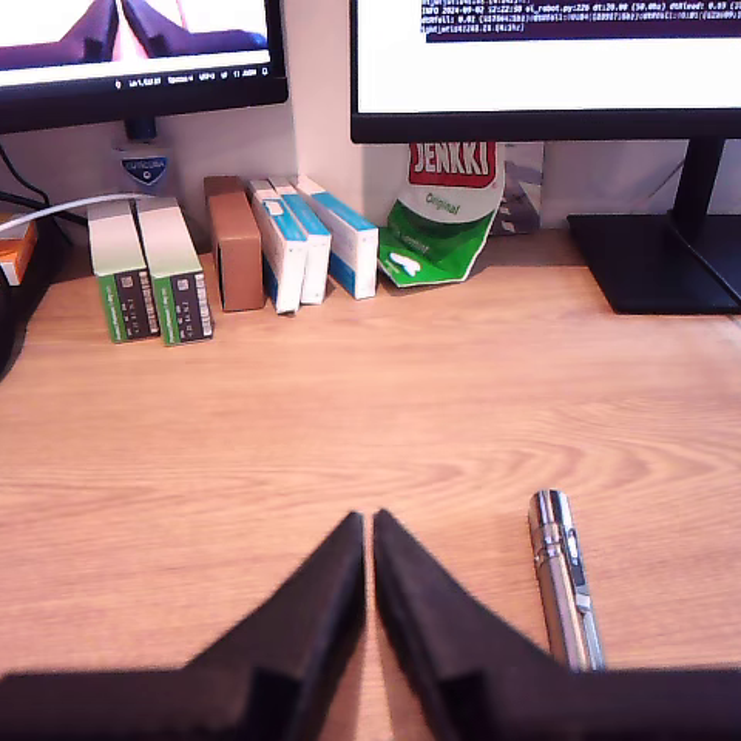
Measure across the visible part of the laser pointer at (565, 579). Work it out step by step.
Real size ≈ 1.8 cm
Edge pixels: (540, 585), (585, 576)
Apparent size = √((585 - 540)² + (585 - 576)²) = 46 px
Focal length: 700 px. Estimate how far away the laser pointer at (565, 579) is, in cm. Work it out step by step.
Depth = focal length · real size / apparent size = 700 · 1.8 / 46 = 27.4 cm
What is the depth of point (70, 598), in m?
0.278
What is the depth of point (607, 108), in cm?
44.5
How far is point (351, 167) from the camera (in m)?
0.592
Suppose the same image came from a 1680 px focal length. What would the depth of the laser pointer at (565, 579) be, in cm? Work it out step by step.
Depth = focal length · real size / apparent size = 1680 · 1.8 / 46 = 65.7 cm
